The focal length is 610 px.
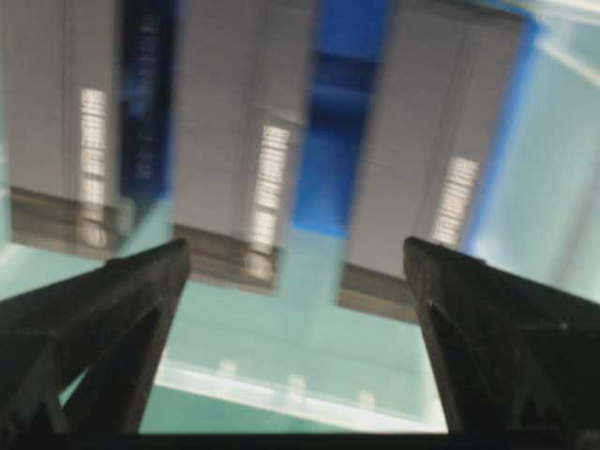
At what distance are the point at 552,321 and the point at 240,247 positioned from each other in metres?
0.201

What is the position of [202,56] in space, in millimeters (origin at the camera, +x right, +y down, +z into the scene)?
(-39, -73, 250)

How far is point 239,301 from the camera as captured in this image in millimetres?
329

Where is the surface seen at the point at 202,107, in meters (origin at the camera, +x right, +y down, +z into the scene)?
(-0.040, -0.054, 0.259)

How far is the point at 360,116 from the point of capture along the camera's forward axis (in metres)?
0.344

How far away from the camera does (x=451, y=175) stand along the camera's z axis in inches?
10.09

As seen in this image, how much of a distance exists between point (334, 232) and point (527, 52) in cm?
16.8

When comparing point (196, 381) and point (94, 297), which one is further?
point (196, 381)

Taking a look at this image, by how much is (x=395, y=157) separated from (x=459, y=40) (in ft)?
0.171

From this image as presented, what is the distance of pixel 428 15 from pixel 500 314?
16.5cm

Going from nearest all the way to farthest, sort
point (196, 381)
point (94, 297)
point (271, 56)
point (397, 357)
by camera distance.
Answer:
1. point (94, 297)
2. point (271, 56)
3. point (196, 381)
4. point (397, 357)

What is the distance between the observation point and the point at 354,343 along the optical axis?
319 mm

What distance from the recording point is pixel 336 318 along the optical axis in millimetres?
333

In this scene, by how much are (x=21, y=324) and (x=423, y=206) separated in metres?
0.195

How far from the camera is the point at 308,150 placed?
0.356m

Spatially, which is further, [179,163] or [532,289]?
[179,163]

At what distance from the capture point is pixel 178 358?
0.943 ft

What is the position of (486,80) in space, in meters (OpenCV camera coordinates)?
(0.075, -0.061, 0.240)

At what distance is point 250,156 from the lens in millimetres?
265

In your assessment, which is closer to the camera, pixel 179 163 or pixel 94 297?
pixel 94 297

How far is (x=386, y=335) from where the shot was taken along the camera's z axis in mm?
325

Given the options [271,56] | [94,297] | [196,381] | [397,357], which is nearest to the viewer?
[94,297]
